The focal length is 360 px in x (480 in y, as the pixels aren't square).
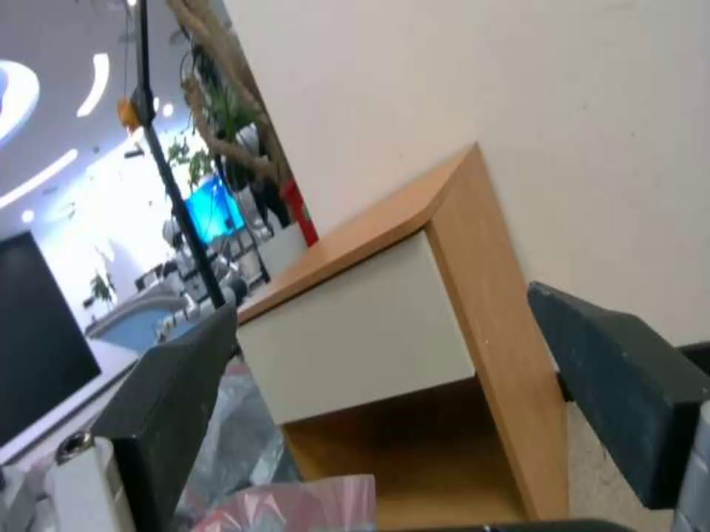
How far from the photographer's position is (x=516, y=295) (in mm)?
643

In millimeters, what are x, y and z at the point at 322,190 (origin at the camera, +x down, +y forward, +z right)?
(-148, 884, -80)

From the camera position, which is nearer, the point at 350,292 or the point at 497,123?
the point at 350,292

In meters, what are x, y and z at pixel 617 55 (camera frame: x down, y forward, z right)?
(-0.255, 0.563, 0.413)

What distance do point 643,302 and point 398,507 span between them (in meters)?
0.527

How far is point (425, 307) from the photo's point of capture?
44.9cm

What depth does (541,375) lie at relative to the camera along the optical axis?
0.647m

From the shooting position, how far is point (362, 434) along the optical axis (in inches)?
32.44

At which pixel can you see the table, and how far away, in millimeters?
(385,326), 482 millimeters

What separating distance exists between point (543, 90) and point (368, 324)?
0.441m

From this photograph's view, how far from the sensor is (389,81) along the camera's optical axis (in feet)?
2.406

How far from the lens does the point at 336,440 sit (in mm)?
756

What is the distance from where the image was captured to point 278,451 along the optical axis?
2.545 feet

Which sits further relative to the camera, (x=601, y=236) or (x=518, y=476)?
(x=601, y=236)

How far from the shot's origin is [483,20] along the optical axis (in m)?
0.630

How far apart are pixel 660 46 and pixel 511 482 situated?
551 millimetres

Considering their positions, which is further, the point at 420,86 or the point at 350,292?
the point at 420,86

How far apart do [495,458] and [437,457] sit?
11.8 centimetres
